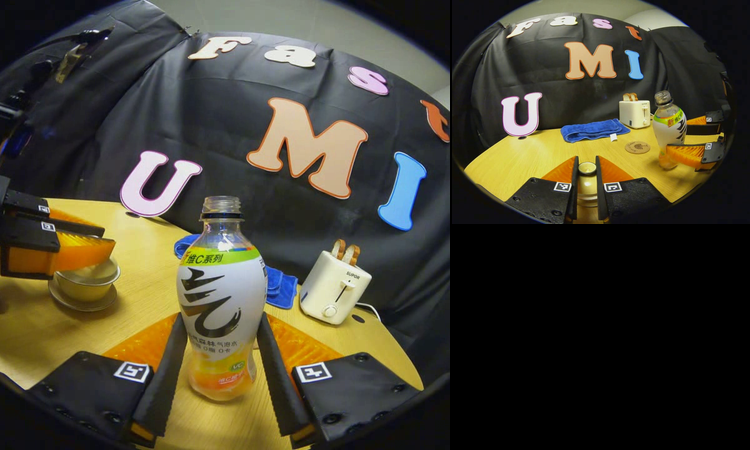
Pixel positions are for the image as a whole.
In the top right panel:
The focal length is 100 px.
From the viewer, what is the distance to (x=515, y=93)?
44.5 cm

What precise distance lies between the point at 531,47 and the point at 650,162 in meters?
0.888

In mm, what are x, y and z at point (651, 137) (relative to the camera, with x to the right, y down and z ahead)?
(210, 115, 358)

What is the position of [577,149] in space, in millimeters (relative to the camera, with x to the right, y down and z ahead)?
(-79, 149, 314)

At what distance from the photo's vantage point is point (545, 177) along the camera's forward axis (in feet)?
0.229

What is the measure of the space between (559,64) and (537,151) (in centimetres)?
55.5

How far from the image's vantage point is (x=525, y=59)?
417mm

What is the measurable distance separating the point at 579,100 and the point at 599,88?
158 millimetres

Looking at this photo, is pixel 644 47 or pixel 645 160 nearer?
pixel 645 160

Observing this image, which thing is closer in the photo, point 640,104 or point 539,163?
point 539,163

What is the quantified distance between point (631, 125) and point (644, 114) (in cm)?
9.4

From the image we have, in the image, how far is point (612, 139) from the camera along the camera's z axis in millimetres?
387

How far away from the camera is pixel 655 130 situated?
0.460 ft

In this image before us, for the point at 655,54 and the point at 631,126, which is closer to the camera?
the point at 631,126

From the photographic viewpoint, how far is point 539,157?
243 mm

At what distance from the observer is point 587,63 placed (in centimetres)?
57.4

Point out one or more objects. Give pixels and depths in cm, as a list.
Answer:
- white toaster [634,113]: 47.9 cm
- folded blue towel [593,130]: 45.8 cm

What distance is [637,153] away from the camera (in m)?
0.255
